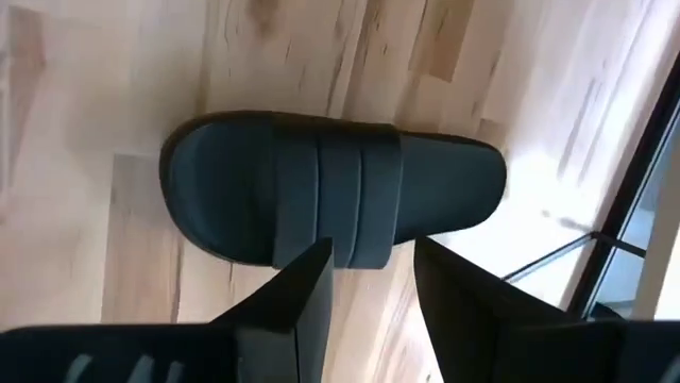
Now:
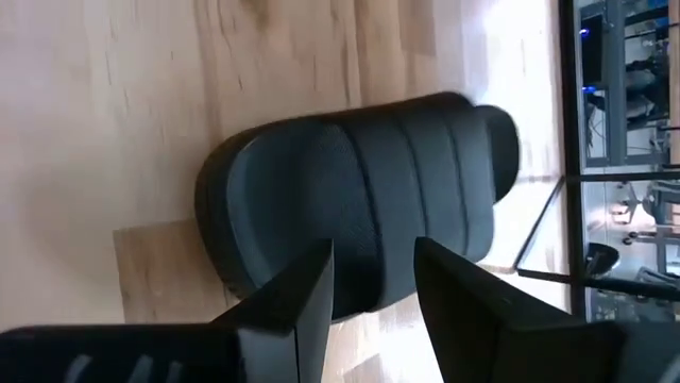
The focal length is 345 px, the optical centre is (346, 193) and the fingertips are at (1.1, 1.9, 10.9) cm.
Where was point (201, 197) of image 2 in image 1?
[162, 156]
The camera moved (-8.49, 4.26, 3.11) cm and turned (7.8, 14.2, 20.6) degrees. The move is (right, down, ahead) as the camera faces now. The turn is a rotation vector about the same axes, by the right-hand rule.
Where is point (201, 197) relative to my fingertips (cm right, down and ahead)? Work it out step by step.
In image 1: (162, 156)
Lens distortion: small
With the camera's turn undone = (162, 156) rotated by (-7.8, -14.2, -20.6) degrees = (39, 298)
Disparity in x = 39 - 201 = -162 px
Pixels from centre = 39 - 346 = -307 px
Depth = (focal length · move right - pixels from centre · move ahead) / disparity = (345 · (-8.49) - (-307) · 3.11) / (-162) = (-2929.05 - (-954.77)) / (-162) = -1974.28 / (-162) = 12.2 cm
Right of the camera = (x - centre x) · depth / focal length = (201 - 346) · 12.2 / 345 = -5.1 cm
Down from the camera = (y - centre y) · depth / focal length = (197 - 193) · 12.2 / 345 = 0.1 cm
From the fingertips = (right, down, depth) - fingertips = (-5.1, 0.1, 12.2) - (1.1, 1.9, 10.9) = (-6.2, -1.8, 1.3) cm
Between the fingers? no
